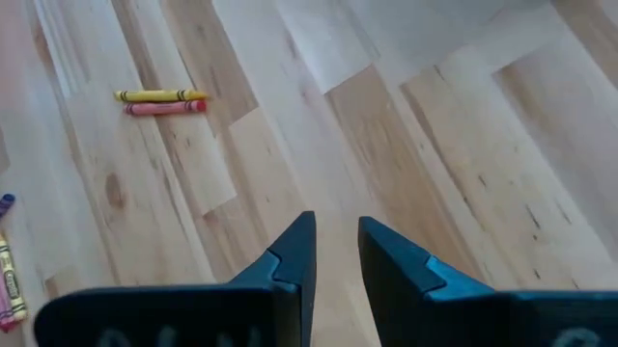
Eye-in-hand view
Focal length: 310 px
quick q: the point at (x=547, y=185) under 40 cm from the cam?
Yes.

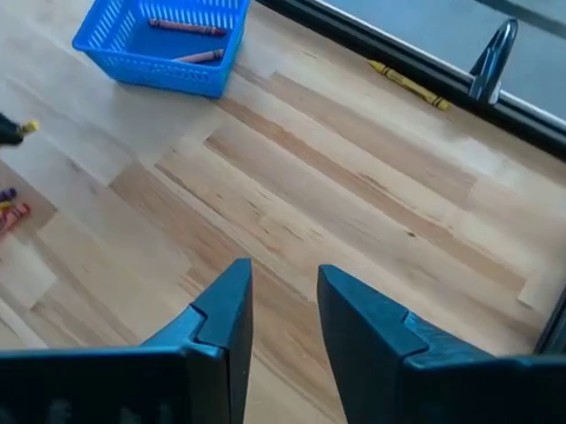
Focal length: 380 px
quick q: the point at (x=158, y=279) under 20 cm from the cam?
No.

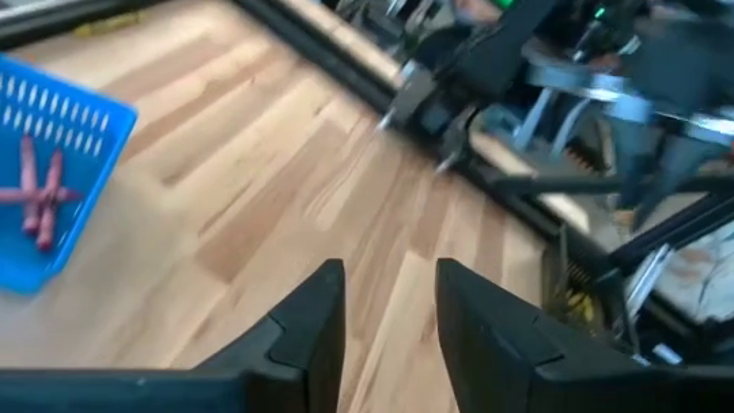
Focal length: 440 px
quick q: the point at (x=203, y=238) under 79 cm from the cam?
Yes.

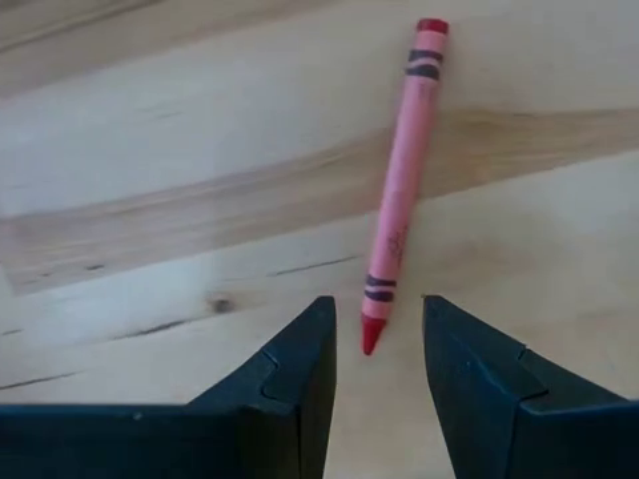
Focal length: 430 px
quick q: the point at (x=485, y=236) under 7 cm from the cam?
No.

